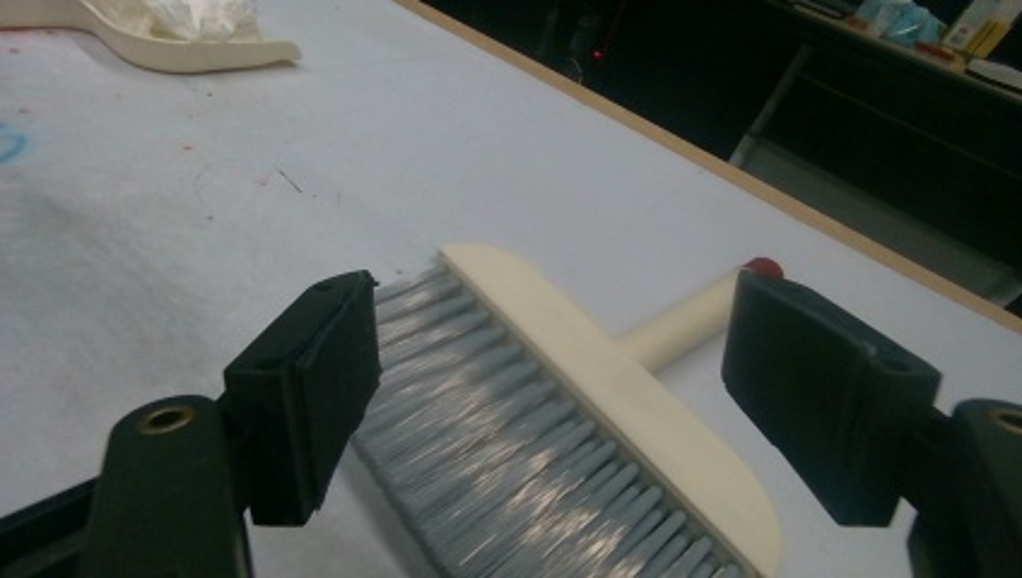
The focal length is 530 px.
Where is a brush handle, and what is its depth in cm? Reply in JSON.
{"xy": [692, 319], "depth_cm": 26.1}
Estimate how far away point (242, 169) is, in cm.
25.7
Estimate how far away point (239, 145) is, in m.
0.271
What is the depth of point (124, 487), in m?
0.053
